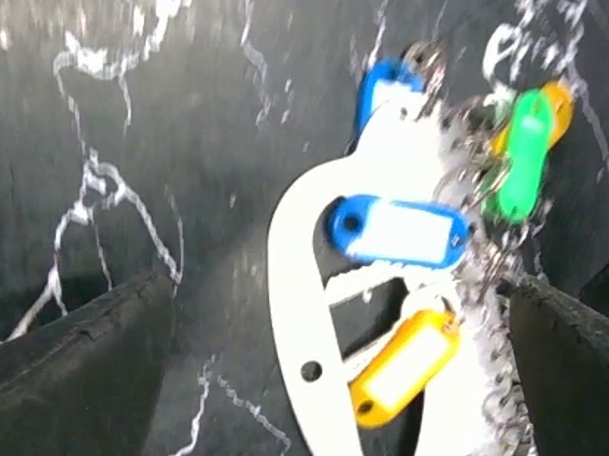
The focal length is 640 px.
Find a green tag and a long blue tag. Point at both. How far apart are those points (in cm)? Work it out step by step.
Green tag: pixel (509, 205), depth ≈ 23.4 cm
Long blue tag: pixel (384, 230), depth ≈ 20.2 cm
Gap across the image ≈ 4.8 cm
Depth gap = 23.4 - 20.2 = 3.2 cm
Straight-line distance = sqrt(gap across the image^2 + depth gap^2) = sqrt(4.8^2 + 3.2^2) = 5.8 cm
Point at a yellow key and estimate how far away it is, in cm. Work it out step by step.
Location: (422, 344)
Opposite edges: (355, 416), (452, 313)
Span in the image = sqrt((452 - 355)^2 + (416 - 313)^2) = 141 px
Real span ≈ 4.8 cm
Depth = focal length * real span / span in the image = 640 * 4.8 / 141 = 21.8 cm
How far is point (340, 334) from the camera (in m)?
0.21
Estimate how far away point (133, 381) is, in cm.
12.0
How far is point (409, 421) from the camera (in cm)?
22.8
